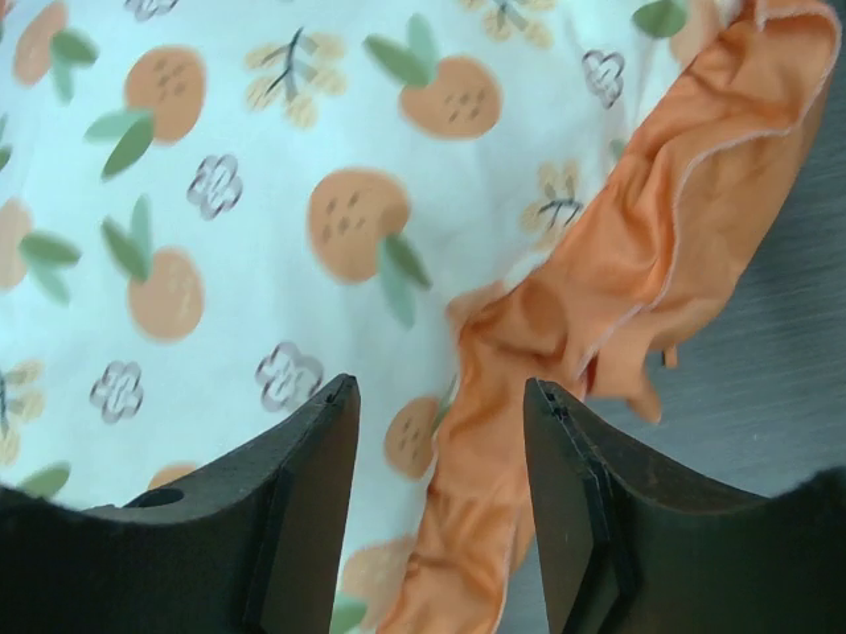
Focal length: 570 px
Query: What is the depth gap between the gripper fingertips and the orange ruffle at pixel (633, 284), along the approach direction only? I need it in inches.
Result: 3.5in or so.
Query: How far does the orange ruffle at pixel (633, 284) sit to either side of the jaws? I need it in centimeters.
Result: 7.9cm right, roughly.
